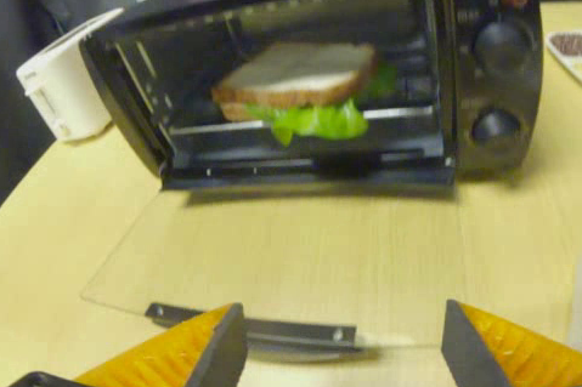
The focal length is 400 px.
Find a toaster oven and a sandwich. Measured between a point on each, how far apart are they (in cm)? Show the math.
Toaster oven: pixel (428, 130), depth ≈ 31.2 cm
Sandwich: pixel (298, 87), depth ≈ 28.5 cm
Difference in the image plane ≈ 10.6 cm
Depth difference = 31.2 - 28.5 = 2.7 cm
Distance = sqrt(difference in the image plane^2 + depth difference^2) = sqrt(10.6^2 + 2.7^2) = 10.9 cm
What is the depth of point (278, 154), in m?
0.344
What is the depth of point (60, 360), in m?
0.238
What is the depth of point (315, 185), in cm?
33.0
